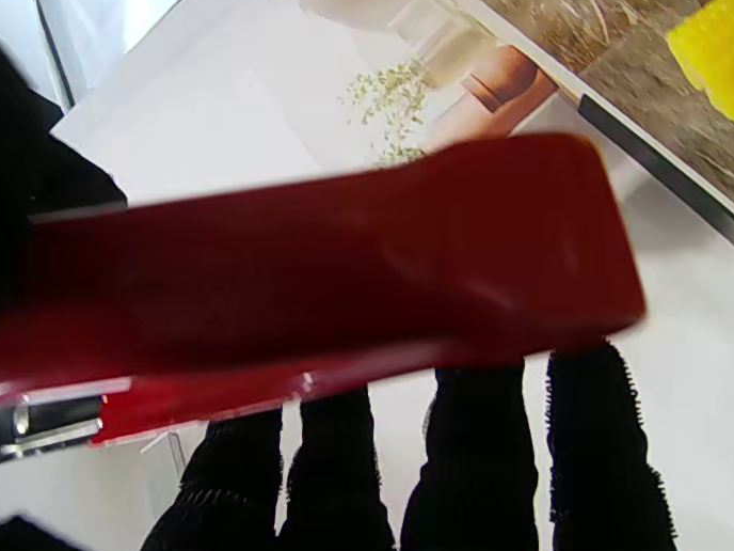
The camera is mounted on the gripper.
For the log: distance between the point at (688,528) and the point at (613,95)? Report lengths in m. -> 0.359
Which lies at a shorter distance from the camera: the point at (125,109) or the point at (257,339)? -> point at (257,339)
Is the point at (613,95) out past 0.2 metres from the camera? Return a boolean. -> True
What is the range offset of the point at (420,134) behind the point at (619,92)? Report lengths in m. -> 0.202
